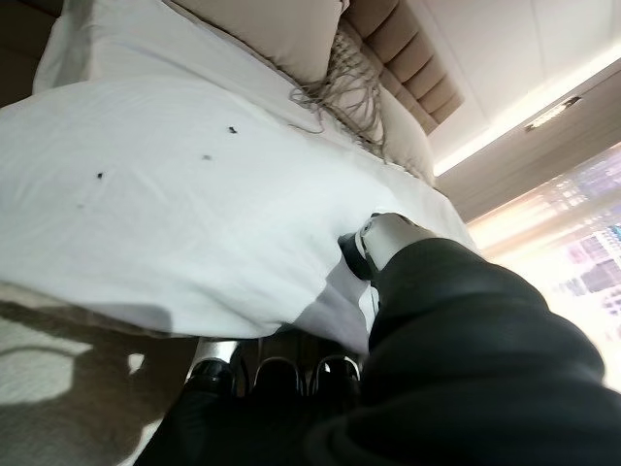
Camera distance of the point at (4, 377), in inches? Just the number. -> 6.3
